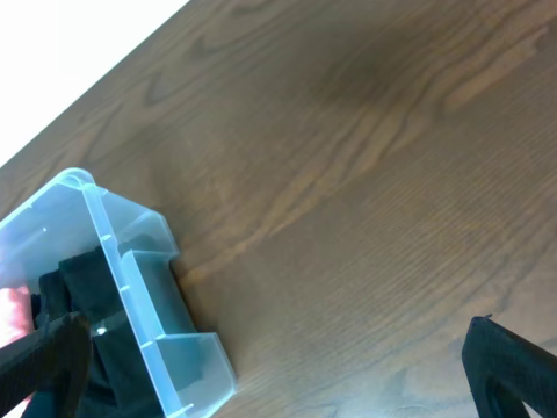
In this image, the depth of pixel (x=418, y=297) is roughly 35.7 cm.
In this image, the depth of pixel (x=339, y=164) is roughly 40.5 cm.
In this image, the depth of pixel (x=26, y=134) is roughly 56.8 cm.
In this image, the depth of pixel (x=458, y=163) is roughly 36.4 cm.
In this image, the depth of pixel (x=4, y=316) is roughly 42.3 cm.
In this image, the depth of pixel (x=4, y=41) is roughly 44.6 cm.
